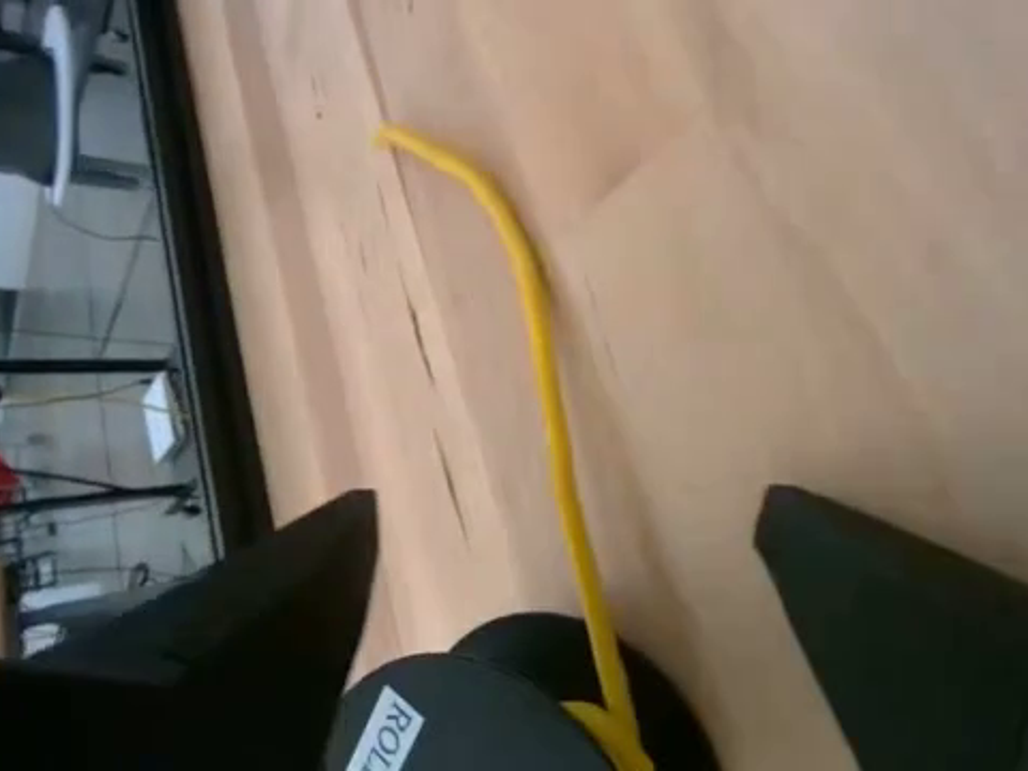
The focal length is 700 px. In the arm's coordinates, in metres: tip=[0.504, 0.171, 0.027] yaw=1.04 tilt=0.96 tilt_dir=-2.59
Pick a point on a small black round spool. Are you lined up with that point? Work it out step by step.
Small black round spool: pixel (472, 697)
Where the gripper would land if lowered straight down: (684, 501)
Error right in the picture ≈ -0.010 m
Error up in the picture ≈ -0.029 m
Picture right, in the arm's axes = (cos(yaw), sin(yaw)) = (cos(1.04), sin(1.04)) = (0.506, 0.862)
Picture up, in the arm's axes = (-sin(yaw), cos(yaw)) = (-0.862, 0.506)
Move = error right * picture right + error up * picture up = -0.010 * (0.506, 0.862) + (-0.029) * (-0.862, 0.506) = (0.020, -0.023) m
Goal = tip + move = (0.504, 0.171) + (0.020, -0.023) = (0.524, 0.148) m
Length of the move = sqrt(0.020^2 + (-0.023)^2) = 0.030 m
Lined up (within 0.02 m)? 0.030 >= 0.02, so no
